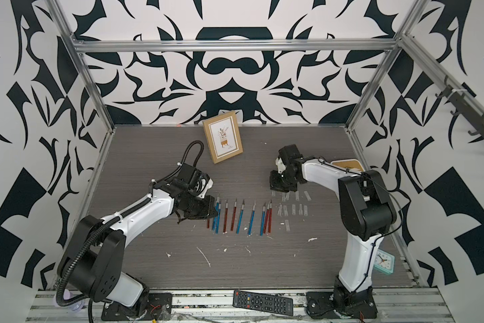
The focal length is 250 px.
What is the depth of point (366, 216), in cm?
53.2
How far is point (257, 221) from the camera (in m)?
0.931
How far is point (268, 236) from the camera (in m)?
0.897
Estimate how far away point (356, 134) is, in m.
1.266
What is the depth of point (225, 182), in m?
1.042
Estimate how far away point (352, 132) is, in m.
1.283
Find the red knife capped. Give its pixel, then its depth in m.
(232, 223), 0.919 m
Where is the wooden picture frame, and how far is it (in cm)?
(222, 133), 106.2 cm
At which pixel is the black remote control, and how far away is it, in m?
(244, 299), 0.761 m
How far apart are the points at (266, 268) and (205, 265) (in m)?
0.199
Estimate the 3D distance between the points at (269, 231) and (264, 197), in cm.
13.8
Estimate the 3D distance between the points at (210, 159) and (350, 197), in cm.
63.1
